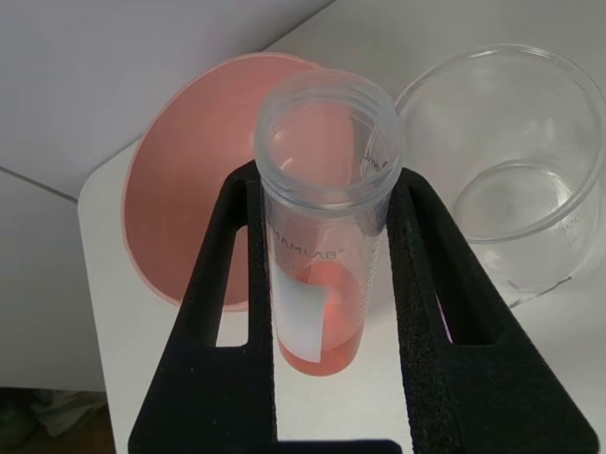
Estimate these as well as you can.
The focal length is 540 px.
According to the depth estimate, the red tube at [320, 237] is 119 millimetres from the camera.
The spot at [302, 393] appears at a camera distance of 316 millimetres.
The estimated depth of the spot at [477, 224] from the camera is 297 millimetres.
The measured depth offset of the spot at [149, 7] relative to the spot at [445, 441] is 268 millimetres.
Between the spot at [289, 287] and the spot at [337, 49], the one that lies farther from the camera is the spot at [337, 49].
